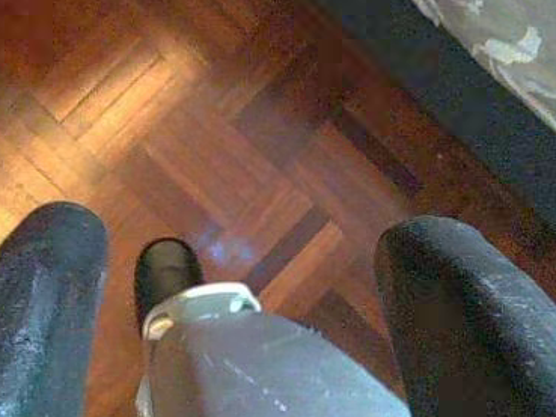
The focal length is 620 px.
**Estimate the distance between the camera and pixel (76, 253). A rough figure will do.**
That's 8 cm.

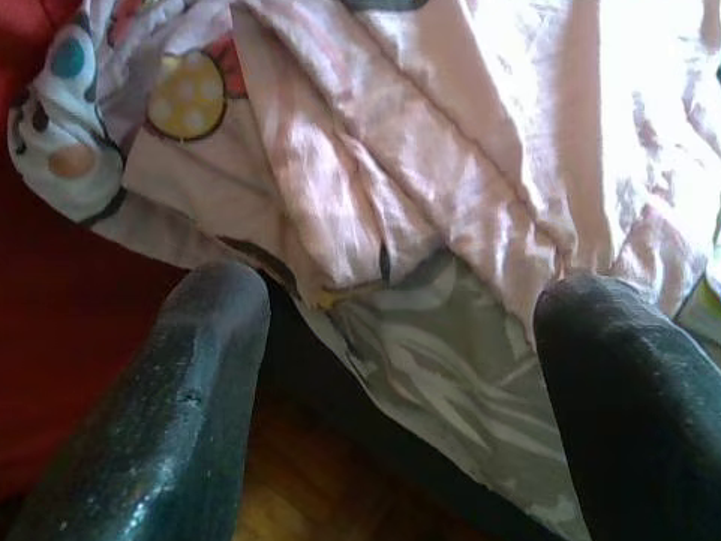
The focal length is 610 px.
**Estimate the distance between the camera and pixel (204, 469). A rough figure will do.**
That's 6 cm.

